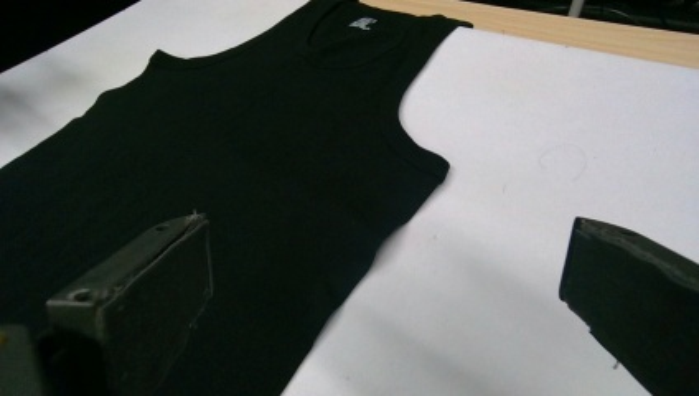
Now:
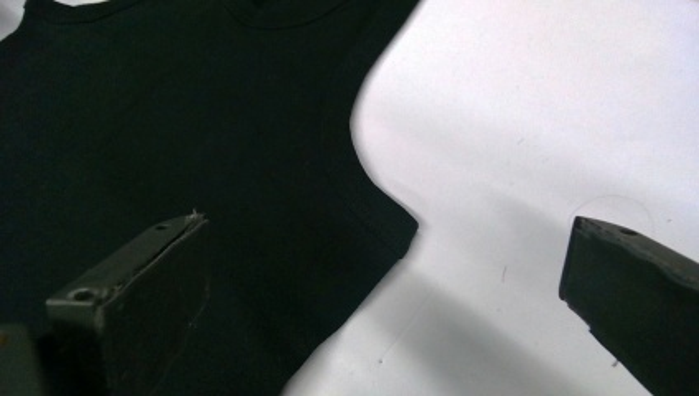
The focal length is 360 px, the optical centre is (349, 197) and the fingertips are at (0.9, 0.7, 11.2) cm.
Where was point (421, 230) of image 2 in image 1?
[451, 169]
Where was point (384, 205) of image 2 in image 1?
[427, 155]
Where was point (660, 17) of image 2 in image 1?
[580, 60]
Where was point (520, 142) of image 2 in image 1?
[505, 124]
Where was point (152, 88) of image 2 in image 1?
[254, 103]
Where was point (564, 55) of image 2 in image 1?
[526, 80]
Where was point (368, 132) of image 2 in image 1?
[412, 120]
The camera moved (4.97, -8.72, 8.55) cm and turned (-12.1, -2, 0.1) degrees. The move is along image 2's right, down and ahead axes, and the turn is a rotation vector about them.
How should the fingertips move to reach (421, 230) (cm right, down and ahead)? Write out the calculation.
Same point in image 1: (451, 169)
Lens distortion: small
Without the rotation = (451, 169) rotated by (12.1, 2, -0.1) degrees = (469, 89)
Disparity in y = 89 - 230 = -141 px
Pixels from centre = 89 - 197 = -108 px
Depth = (focal length * move down - pixels from centre * move ahead) / disparity = (360 * (-8.72) - (-108) * 8.55) / (-141) = (-3139.2 - (-923.4)) / (-141) = -2215.8 / (-141) = 15.7 cm
Right of the camera = (x - centre x) * depth / focal length = (421 - 349) * 15.7 / 360 = 3.1 cm
Down from the camera = (y - centre y) * depth / focal length = (230 - 197) * 15.7 / 360 = 1.4 cm
Offset = (right, down, depth) - fingertips = (3.1, 1.4, 15.7) - (0.9, 0.7, 11.2) = (2.2, 0.7, 4.5) cm
Between the fingers? no
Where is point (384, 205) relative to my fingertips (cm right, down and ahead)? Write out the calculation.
Same point in image 1: (427, 155)
Lens distortion: small
Without the rotation = (427, 155) rotated by (12.1, 2, -0.1) degrees = (444, 74)
Disparity in y = 74 - 205 = -131 px
Pixels from centre = 74 - 197 = -123 px
Depth = (focal length * move down - pixels from centre * move ahead) / disparity = (360 * (-8.72) - (-123) * 8.55) / (-131) = (-3139.2 - (-1051.65)) / (-131) = -2087.55 / (-131) = 15.9 cm
Right of the camera = (x - centre x) * depth / focal length = (384 - 349) * 15.9 / 360 = 1.5 cm
Down from the camera = (y - centre y) * depth / focal length = (205 - 197) * 15.9 / 360 = 0.4 cm
Offset = (right, down, depth) - fingertips = (1.5, 0.4, 15.9) - (0.9, 0.7, 11.2) = (0.6, -0.3, 4.7) cm
Between the fingers? no
